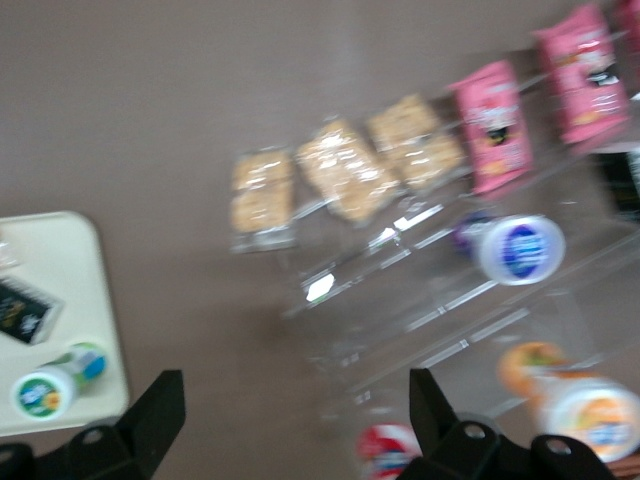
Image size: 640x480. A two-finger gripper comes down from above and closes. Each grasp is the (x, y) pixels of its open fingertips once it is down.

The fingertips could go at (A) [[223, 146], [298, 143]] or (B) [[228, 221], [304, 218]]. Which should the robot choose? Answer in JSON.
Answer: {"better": "B", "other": "slips"}

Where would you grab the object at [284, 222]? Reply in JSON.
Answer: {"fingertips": [[227, 198], [300, 197]]}

